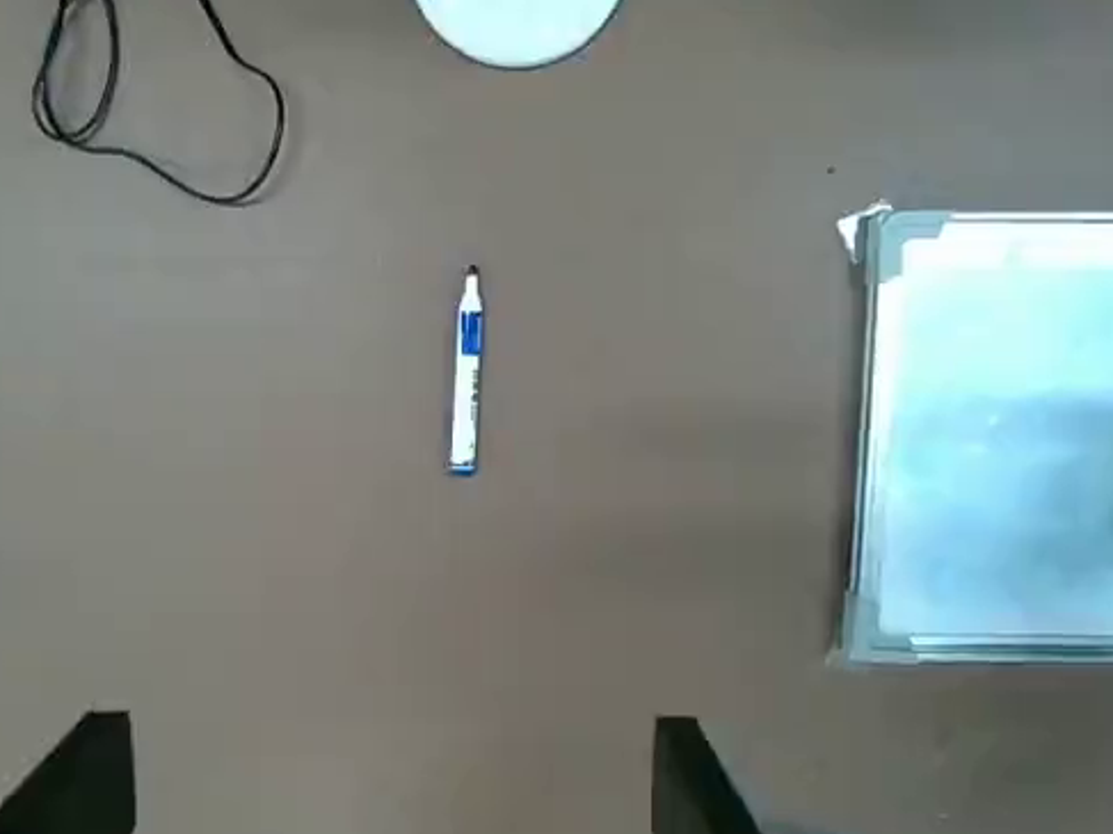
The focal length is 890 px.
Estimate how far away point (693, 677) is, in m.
0.608
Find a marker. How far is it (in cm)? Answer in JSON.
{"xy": [462, 375], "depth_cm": 58.2}
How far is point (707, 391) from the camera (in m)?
0.585
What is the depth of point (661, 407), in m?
0.587
